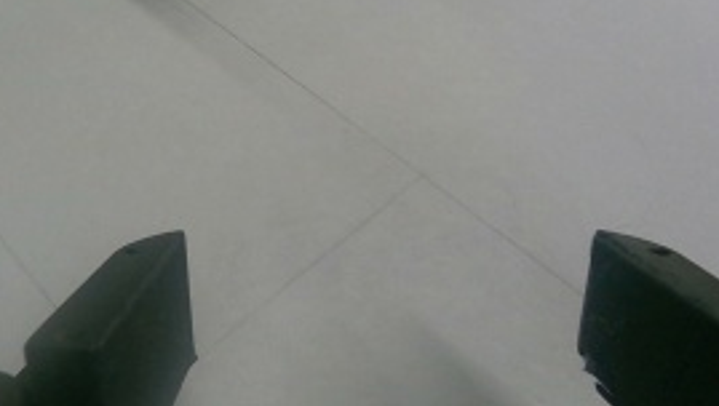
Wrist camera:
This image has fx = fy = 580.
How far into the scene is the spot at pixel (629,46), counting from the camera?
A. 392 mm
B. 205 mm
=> B
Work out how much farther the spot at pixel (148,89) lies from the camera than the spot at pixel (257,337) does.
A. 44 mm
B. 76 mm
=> A
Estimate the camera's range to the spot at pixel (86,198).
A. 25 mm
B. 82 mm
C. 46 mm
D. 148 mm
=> D
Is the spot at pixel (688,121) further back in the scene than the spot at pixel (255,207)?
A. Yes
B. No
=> A
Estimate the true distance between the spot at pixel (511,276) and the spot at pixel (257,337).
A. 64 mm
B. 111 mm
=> A
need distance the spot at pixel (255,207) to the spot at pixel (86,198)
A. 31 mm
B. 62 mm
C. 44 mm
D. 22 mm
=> C
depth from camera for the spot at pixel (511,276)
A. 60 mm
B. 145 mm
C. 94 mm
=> B
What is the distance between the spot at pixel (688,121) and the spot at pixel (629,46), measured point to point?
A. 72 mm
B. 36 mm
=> B
